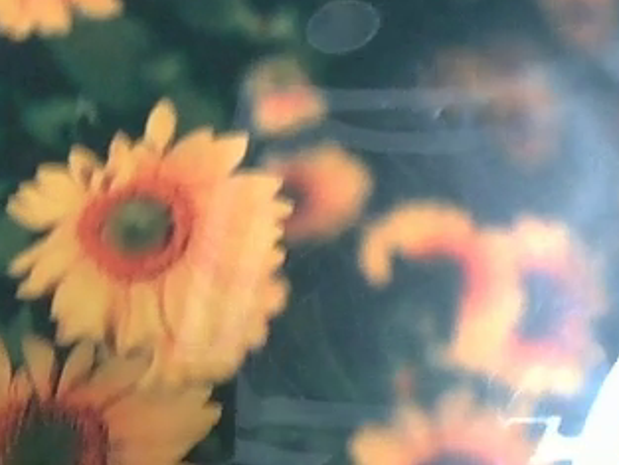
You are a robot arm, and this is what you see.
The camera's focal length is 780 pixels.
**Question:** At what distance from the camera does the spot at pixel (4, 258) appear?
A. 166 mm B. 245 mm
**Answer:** A

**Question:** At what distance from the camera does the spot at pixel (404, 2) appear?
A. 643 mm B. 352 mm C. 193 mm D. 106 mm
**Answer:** C

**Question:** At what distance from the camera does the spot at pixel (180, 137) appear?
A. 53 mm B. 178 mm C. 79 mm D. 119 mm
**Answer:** B

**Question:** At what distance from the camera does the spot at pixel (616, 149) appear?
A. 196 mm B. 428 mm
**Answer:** A

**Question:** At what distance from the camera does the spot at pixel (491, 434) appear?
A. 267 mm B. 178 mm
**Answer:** B

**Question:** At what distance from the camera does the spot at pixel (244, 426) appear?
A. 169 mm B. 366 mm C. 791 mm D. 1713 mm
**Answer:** A

